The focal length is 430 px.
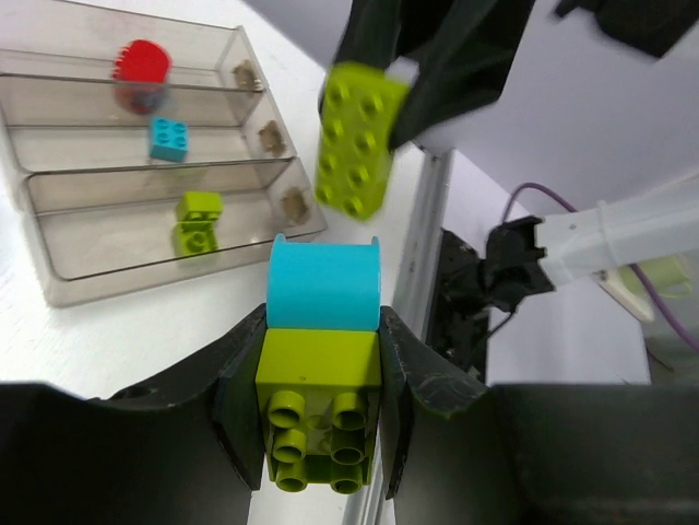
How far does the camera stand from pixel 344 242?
0.509 m

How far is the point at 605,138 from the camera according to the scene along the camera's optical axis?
0.659 m

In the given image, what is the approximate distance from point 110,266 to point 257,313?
27.0 centimetres

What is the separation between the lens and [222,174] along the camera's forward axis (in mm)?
394

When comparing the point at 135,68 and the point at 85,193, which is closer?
the point at 85,193

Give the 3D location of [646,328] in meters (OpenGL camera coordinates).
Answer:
(0.748, -0.152, -1.041)

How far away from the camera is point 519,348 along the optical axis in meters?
0.636

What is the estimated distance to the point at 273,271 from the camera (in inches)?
4.78

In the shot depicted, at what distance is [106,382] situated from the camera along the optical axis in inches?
12.40

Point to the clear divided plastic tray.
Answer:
(109, 279)

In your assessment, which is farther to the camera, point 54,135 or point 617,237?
point 617,237

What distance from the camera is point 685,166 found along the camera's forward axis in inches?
26.15

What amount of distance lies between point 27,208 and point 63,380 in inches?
4.76

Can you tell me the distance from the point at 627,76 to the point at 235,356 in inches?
27.50

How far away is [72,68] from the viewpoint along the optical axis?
39.1 centimetres

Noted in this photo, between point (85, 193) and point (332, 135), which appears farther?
point (85, 193)

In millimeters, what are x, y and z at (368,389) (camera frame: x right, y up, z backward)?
(7, -31, -107)

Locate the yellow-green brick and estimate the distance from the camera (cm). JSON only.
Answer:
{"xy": [355, 137], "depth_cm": 18.3}

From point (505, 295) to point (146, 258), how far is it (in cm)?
38.0
